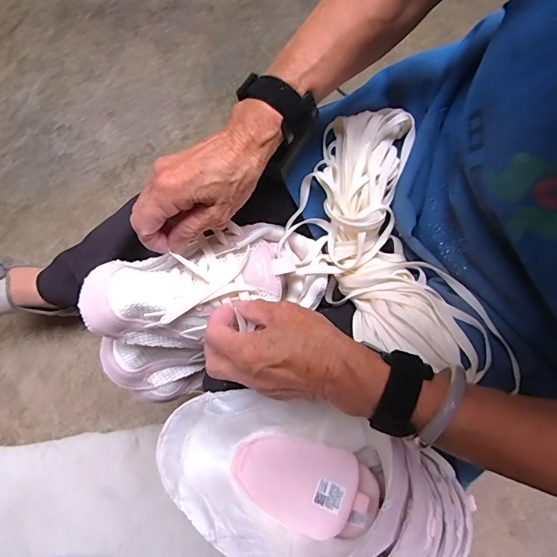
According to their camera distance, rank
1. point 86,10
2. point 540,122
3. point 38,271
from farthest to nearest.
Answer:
point 86,10, point 38,271, point 540,122

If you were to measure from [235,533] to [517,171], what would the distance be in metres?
0.356

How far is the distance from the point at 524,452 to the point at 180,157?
30.5cm

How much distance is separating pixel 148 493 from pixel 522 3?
30.83 inches

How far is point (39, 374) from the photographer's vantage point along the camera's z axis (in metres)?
0.743

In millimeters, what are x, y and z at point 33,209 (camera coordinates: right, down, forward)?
(-467, -132, 804)

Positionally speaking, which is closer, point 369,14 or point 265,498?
point 369,14

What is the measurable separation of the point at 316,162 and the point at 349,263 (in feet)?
0.346

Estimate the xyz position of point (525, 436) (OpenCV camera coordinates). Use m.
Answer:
(0.149, 0.095, 0.253)

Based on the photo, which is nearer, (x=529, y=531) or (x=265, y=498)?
(x=265, y=498)

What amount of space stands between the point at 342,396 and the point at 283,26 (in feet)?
2.843

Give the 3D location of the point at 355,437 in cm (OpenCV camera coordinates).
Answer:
(7.5, 15.6, 41.2)

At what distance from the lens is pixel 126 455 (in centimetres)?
70.9

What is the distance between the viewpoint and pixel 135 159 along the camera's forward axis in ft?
2.714

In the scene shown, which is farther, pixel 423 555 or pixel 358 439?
pixel 358 439

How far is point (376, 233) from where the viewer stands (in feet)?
1.374

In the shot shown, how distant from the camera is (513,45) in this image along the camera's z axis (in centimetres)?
27.4

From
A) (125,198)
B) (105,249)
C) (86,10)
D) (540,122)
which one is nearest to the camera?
(540,122)

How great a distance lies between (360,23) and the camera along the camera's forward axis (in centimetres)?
31.0

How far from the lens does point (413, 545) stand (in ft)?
1.116

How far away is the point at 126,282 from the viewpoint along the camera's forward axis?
1.219 feet

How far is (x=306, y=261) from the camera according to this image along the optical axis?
41.4 centimetres

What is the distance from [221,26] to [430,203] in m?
0.732
